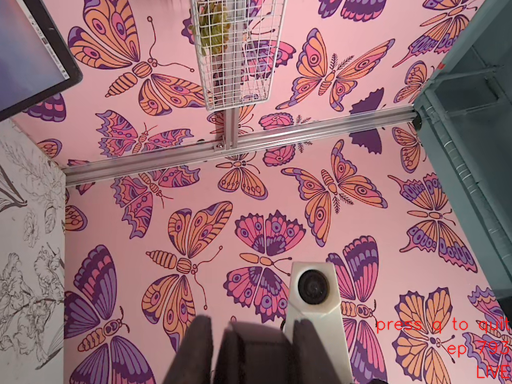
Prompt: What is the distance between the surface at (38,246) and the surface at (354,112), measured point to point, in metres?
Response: My estimate is 0.778 meters.

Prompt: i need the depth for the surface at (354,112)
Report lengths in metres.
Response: That's 0.912 meters.

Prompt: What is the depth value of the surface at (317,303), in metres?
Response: 0.249 meters or so.

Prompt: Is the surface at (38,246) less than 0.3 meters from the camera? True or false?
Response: False

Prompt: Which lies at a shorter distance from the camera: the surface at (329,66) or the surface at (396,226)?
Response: The surface at (329,66), by the look of it.

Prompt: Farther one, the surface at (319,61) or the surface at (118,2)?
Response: I'd go with the surface at (319,61).

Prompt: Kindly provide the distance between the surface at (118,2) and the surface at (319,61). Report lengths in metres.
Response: 0.408 meters

